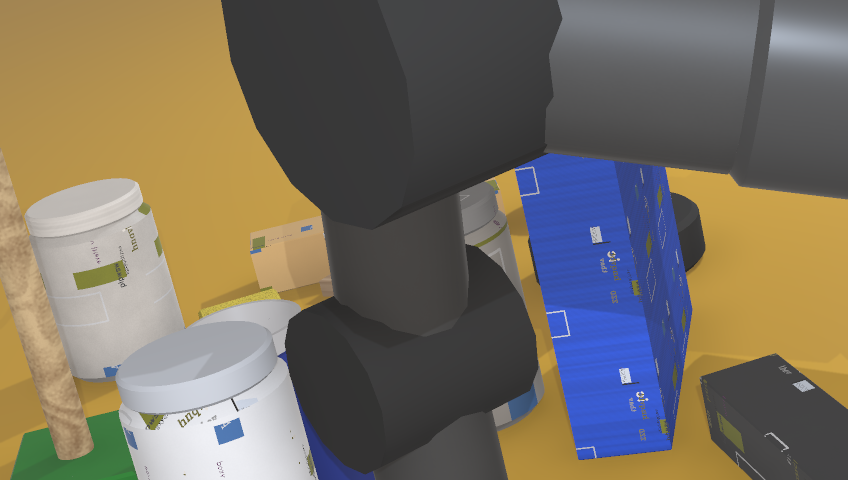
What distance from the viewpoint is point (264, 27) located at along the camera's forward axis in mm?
427

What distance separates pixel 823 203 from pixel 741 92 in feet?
2.912

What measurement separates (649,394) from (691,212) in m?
0.284

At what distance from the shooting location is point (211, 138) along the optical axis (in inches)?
73.60

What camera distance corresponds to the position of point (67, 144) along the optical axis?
6.556 ft

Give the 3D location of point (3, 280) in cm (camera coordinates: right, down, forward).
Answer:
(-25.0, 2.4, 106.0)

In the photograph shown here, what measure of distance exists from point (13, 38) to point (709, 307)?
1.901m

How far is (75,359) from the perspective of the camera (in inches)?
49.15

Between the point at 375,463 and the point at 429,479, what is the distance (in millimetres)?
31

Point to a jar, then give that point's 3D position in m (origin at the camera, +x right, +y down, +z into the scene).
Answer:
(103,274), at (-0.220, 0.024, 1.219)

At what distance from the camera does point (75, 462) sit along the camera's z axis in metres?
1.088

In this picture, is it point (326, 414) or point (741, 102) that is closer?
point (741, 102)

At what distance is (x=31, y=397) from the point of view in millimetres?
1256

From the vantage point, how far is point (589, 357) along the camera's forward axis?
3.105 feet

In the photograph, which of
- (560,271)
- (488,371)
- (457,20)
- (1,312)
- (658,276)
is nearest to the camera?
(457,20)

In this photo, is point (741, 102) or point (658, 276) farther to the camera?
point (658, 276)

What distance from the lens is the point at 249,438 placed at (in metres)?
0.838

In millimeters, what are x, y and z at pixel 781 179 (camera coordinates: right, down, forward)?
(84, -14, 417)
